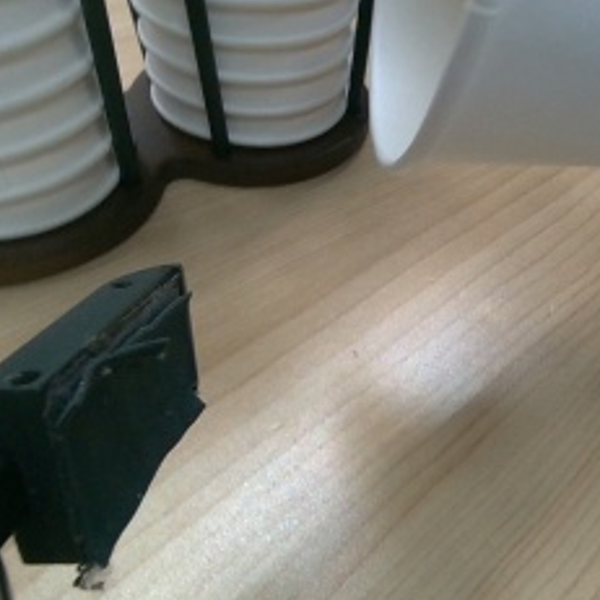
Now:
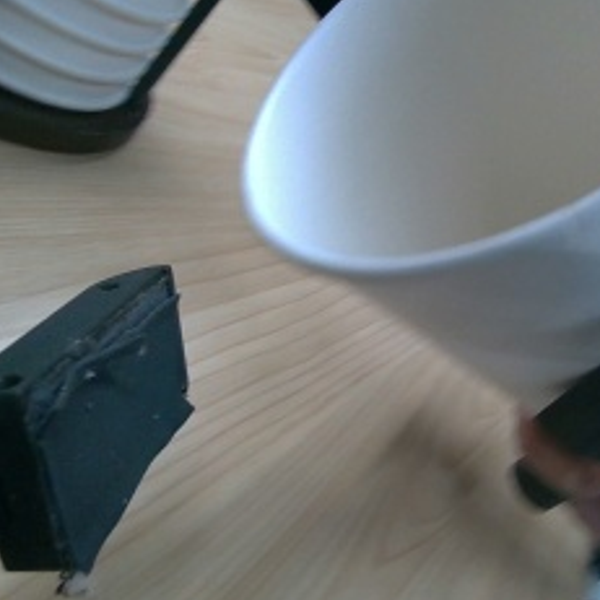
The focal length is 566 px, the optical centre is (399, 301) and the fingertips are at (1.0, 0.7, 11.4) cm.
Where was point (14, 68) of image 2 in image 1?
[261, 129]
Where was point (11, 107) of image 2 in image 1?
[271, 159]
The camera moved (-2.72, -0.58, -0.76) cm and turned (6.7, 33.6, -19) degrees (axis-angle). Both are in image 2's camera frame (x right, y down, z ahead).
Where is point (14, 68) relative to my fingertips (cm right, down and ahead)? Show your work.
Match in image 1: (261, 129)
Lens distortion: small
Without the rotation = (261, 129) rotated by (-6.7, -33.6, 19) degrees = (-97, 38)
Disparity in x = -97 - 14 = -111 px
Pixels from centre = -97 - 399 = -496 px
Depth = (focal length * move right - pixels from centre * move ahead) / disparity = (566 * (-2.72) - (-496) * (-0.76)) / (-111) = (-1539.52 - 376.96) / (-111) = -1916.48 / (-111) = 17.3 cm
Right of the camera: about -11.9 cm
Down from the camera: about -7.2 cm
From the fingertips = (right, down, depth) - fingertips = (-11.9, -7.2, 17.3) - (1.0, 0.7, 11.4) = (-12.9, -7.9, 5.9) cm
Would closing now pinch that exact spot? no
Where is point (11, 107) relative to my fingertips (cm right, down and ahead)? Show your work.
Match in image 1: (271, 159)
Lens distortion: small
Without the rotation = (271, 159) rotated by (-6.7, -33.6, 19) degrees = (-99, 79)
Disparity in x = -99 - 11 = -110 px
Pixels from centre = -99 - 399 = -498 px
Depth = (focal length * move right - pixels from centre * move ahead) / disparity = (566 * (-2.72) - (-498) * (-0.76)) / (-110) = (-1539.52 - 378.48) / (-110) = -1918 / (-110) = 17.4 cm
Right of the camera = (x - centre x) * depth / focal length = (11 - 399) * 17.4 / 566 = -11.9 cm
Down from the camera = (y - centre y) * depth / focal length = (107 - 301) * 17.4 / 566 = -6.0 cm
From the fingertips = (right, down, depth) - fingertips = (-11.9, -6.0, 17.4) - (1.0, 0.7, 11.4) = (-12.9, -6.7, 6.0) cm
Would closing now pinch that exact spot? no
